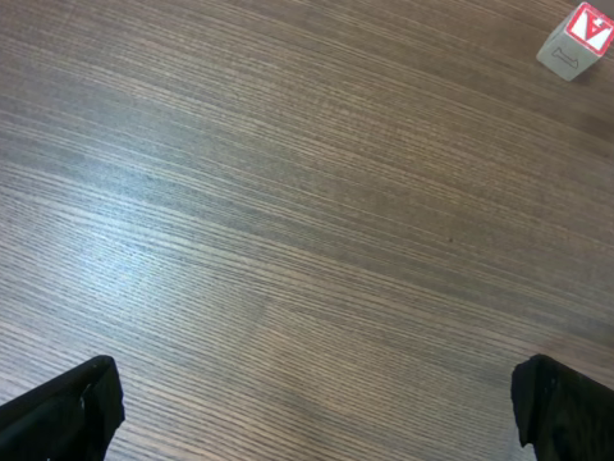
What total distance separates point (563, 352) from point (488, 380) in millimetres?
53

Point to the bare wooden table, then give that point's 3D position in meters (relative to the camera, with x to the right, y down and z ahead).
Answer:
[234,192], at (-0.043, -0.022, 0.249)

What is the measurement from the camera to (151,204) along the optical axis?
0.24 m

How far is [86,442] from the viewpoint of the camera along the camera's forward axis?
8.4 cm

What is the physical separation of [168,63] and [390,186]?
15.8 centimetres

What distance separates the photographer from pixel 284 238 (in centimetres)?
24.5

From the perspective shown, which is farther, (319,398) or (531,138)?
(531,138)

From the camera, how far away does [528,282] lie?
0.25 m

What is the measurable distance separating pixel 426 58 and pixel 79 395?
0.28 m

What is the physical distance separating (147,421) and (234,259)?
9.6cm

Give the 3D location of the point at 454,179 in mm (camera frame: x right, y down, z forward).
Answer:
(94, -32, 261)

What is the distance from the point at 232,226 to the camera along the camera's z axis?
0.802 ft

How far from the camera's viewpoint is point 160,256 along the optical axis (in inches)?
9.37

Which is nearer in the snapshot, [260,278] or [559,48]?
[260,278]

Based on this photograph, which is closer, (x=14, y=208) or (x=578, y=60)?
(x=14, y=208)

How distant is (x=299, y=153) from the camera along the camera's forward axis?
0.26 metres

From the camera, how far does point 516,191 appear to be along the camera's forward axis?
0.26 meters

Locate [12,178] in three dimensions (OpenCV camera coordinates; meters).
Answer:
(-0.166, -0.029, 0.240)
